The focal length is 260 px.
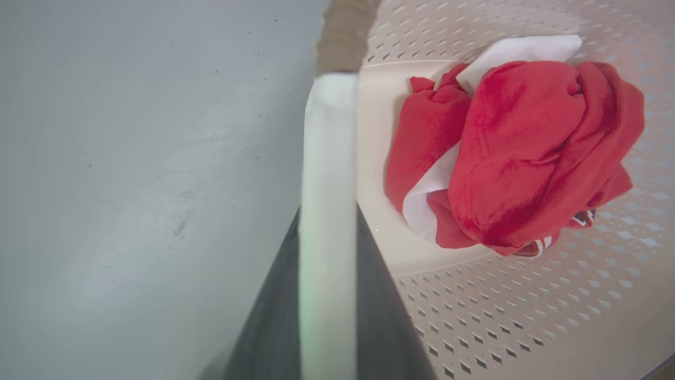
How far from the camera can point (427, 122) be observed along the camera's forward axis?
212 millimetres
